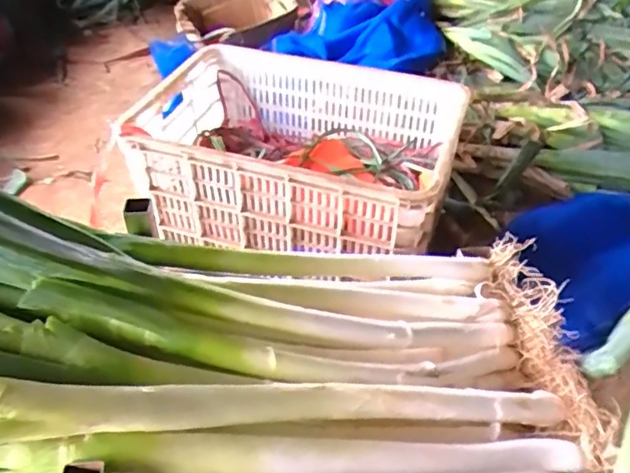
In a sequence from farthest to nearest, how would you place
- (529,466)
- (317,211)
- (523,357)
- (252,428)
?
(317,211)
(523,357)
(529,466)
(252,428)

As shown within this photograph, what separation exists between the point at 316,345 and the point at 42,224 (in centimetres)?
24.7

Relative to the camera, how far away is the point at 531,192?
120.0 centimetres

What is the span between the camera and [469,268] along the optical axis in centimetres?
61.2

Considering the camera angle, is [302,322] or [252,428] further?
[302,322]

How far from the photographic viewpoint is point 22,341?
1.246ft

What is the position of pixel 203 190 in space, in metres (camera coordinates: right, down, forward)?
(-0.178, -0.074, 0.910)

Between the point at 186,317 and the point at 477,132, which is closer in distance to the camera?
the point at 186,317

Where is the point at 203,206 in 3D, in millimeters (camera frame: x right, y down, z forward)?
(-177, -47, 903)

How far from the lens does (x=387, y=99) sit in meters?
1.024

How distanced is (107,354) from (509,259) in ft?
1.374

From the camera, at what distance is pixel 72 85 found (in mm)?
1635

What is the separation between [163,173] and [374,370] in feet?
2.059

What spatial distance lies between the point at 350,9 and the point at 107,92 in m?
0.779

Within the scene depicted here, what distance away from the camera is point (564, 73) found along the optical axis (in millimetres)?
1294

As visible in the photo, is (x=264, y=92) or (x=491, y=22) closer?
(x=264, y=92)

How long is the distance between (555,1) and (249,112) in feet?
2.741

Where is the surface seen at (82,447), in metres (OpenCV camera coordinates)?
(-0.148, 0.134, 0.362)

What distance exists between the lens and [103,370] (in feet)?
1.275

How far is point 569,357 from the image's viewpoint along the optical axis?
52.1 centimetres

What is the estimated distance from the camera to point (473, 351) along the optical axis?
54.7 cm

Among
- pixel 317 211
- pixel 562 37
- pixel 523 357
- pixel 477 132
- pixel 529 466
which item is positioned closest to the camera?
pixel 529 466

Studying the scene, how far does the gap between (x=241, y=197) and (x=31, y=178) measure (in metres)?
0.660
